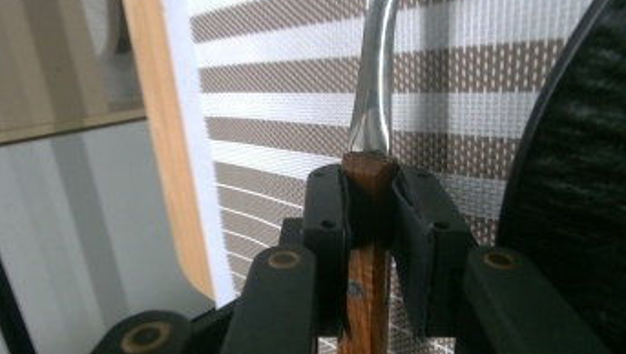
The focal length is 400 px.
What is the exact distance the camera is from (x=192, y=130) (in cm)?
21.1

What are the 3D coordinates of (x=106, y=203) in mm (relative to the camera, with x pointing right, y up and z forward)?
(-574, -74, 1122)

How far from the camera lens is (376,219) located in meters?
0.088

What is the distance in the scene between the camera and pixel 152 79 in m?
0.276

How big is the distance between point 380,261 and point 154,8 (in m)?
0.225

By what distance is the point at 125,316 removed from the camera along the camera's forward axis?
119.1cm

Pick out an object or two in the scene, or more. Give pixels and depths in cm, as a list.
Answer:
- wooden-handled steel fork [376,95]: 9.1 cm

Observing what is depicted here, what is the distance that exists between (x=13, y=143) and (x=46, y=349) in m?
0.556

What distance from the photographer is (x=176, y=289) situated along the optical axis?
1.271 m

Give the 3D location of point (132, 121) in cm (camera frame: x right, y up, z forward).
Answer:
(-52.1, 16.1, 116.2)

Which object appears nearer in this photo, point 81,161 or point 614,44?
point 614,44

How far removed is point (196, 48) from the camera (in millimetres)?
186

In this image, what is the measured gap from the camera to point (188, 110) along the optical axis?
0.678 feet

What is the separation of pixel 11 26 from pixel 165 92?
3.234 feet

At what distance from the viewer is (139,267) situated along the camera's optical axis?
1196 mm

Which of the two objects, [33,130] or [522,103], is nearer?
[522,103]

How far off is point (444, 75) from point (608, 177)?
5.0cm
